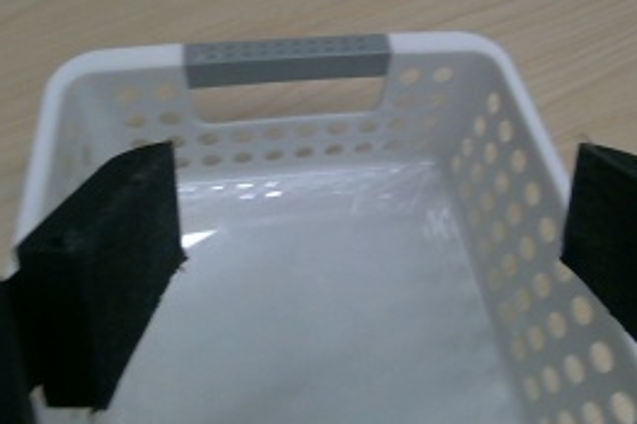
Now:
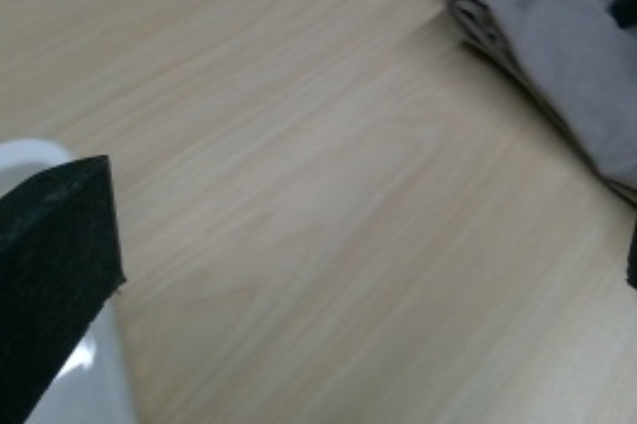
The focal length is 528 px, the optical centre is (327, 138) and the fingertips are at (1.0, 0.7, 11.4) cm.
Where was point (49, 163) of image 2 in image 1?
[489, 55]
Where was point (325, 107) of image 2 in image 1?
[619, 74]
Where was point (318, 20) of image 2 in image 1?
out of view
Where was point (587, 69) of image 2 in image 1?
out of view
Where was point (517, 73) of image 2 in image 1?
out of view
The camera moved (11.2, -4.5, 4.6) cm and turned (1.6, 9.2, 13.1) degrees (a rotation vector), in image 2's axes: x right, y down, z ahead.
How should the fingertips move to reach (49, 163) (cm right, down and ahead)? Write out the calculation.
Same point in image 1: (489, 55)
Lens distortion: small
With the camera's turn undone = (489, 55) rotated by (-1.6, -9.2, -13.1) degrees = (380, 49)
Shift in x = 380 − 49 = 331 px
Pixels from centre = 380 − 327 = 53 px
Depth = (focal length × move right − pixels from centre × move ahead) ÷ shift = (528 × 11.2 − 53 × 4.6) ÷ 331 = (5913.6 − 243.8) ÷ 331 = 5669.8 ÷ 331 = 17.1 cm
Right of the camera = (x − centre x) × depth ÷ focal length = (49 − 327) × 17.1 ÷ 528 = -9.0 cm
Down from the camera = (y − centre y) × depth ÷ focal length = (163 − 138) × 17.1 ÷ 528 = 0.8 cm
Offset = (right, down, depth) − fingertips = (-9.0, 0.8, 17.1) − (1.0, 0.7, 11.4) = (-10.0, 0.1, 5.7) cm
Would closing now pinch that exact spot? no
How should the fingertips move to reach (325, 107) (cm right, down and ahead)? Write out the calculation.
Same point in image 1: (619, 74)
Lens distortion: small
With the camera's turn undone = (619, 74) rotated by (-1.6, -9.2, -13.1) degrees = (498, 42)
Shift in x = 498 − 325 = 173 px
Pixels from centre = 498 − 327 = 171 px
Depth = (focal length × move right − pixels from centre × move ahead) ÷ shift = (528 × 11.2 − 171 × 4.6) ÷ 173 = (5913.6 − 786.6) ÷ 173 = 5127 ÷ 173 = 29.6 cm
Right of the camera = (x − centre x) × depth ÷ focal length = (325 − 327) × 29.6 ÷ 528 = -0.1 cm
Down from the camera = (y − centre y) × depth ÷ focal length = (107 − 138) × 29.6 ÷ 528 = -1.7 cm
Offset = (right, down, depth) − fingertips = (-0.1, -1.7, 29.6) − (1.0, 0.7, 11.4) = (-1.1, -2.4, 18.2) cm
Would closing now pinch that exact spot? no
